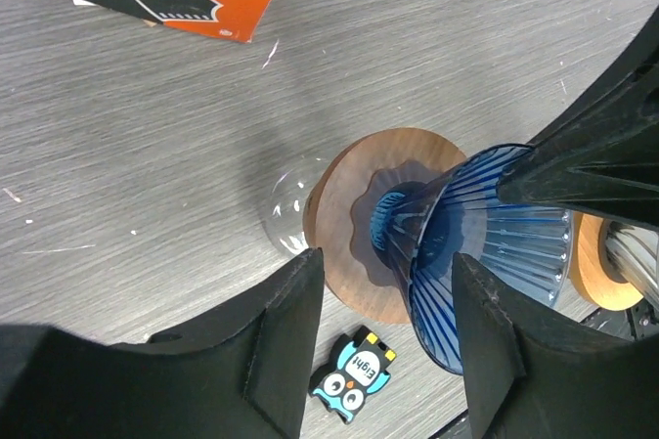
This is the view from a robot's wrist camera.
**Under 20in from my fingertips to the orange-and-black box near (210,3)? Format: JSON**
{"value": true}

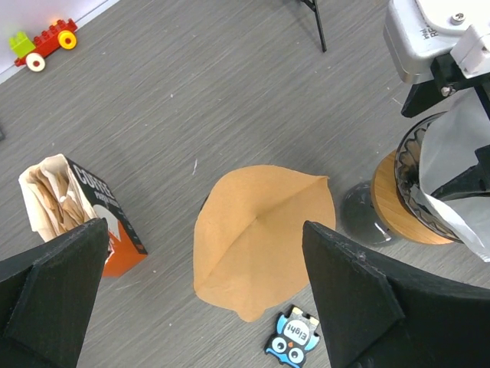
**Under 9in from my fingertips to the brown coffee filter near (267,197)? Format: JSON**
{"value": true}

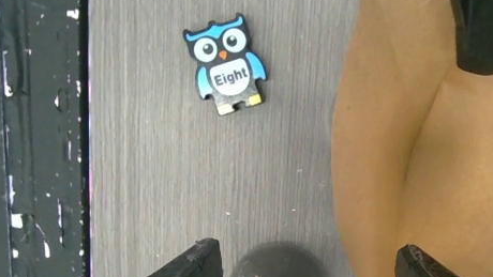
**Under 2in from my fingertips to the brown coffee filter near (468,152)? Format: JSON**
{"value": false}

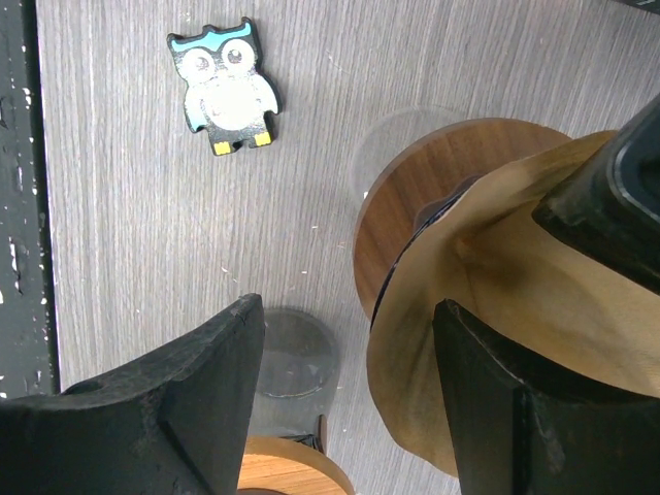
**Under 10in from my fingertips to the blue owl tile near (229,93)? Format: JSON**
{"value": true}

